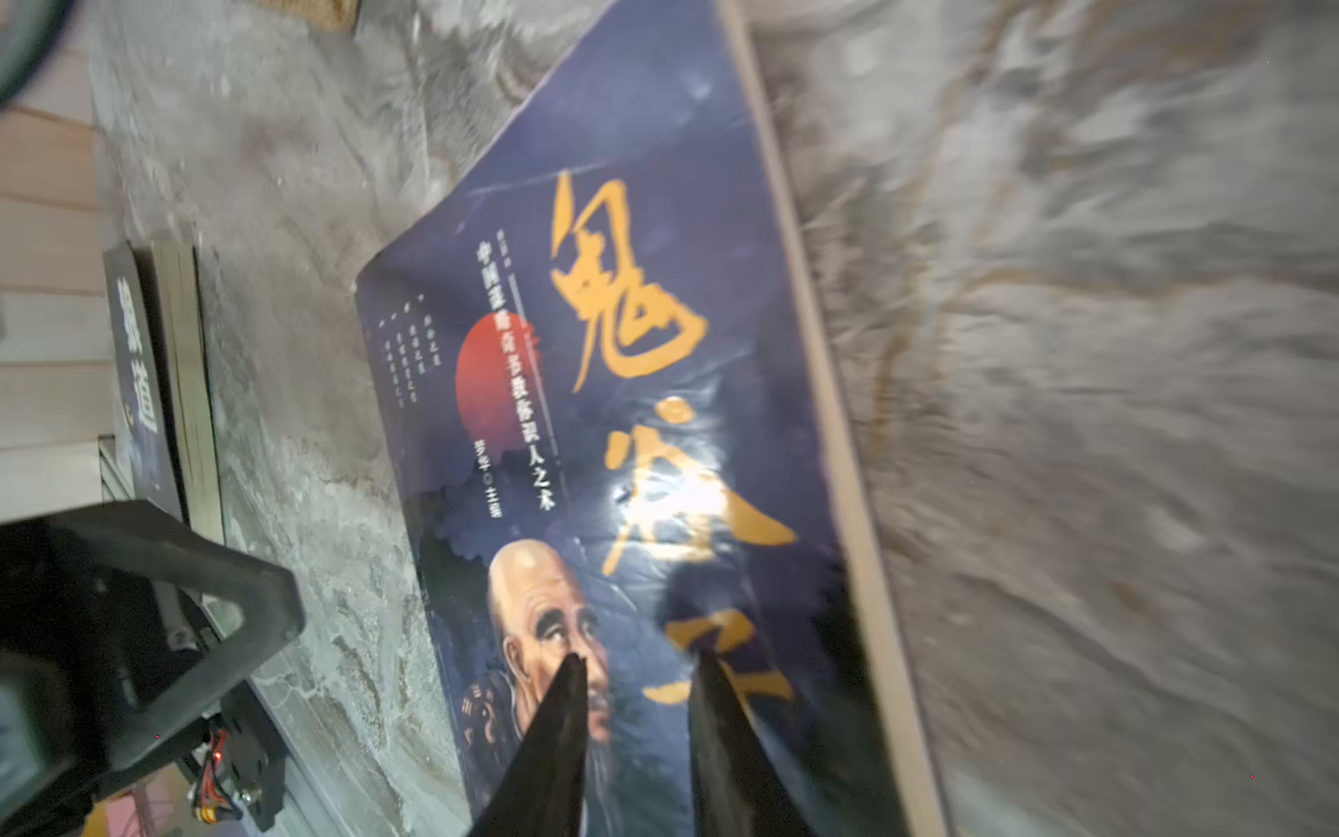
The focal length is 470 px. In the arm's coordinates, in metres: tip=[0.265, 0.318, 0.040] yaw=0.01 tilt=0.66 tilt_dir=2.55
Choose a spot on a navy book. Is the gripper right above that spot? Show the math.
Navy book: at (621, 448)
Going straight down, the gripper lands at: (672, 655)
Gap right in the picture ~ -0.013 m
Gap up in the picture ~ 0.042 m
Picture right, in the arm's axes = (cos(yaw), sin(yaw)) = (cos(0.01), sin(0.01)) = (1.000, 0.010)
Picture up, in the arm's axes = (-sin(yaw), cos(yaw)) = (-0.010, 1.000)
Move = gap right * picture right + gap up * picture up = -0.013 * (1.000, 0.010) + 0.042 * (-0.010, 1.000) = (-0.013, 0.042) m
New position = tip + move = (0.265, 0.318) + (-0.013, 0.042) = (0.252, 0.360) m
Distance to move = sqrt((-0.013)**2 + 0.042**2) = 0.044 m
Lined up (within 0.02 m)? 0.044 >= 0.02, so no
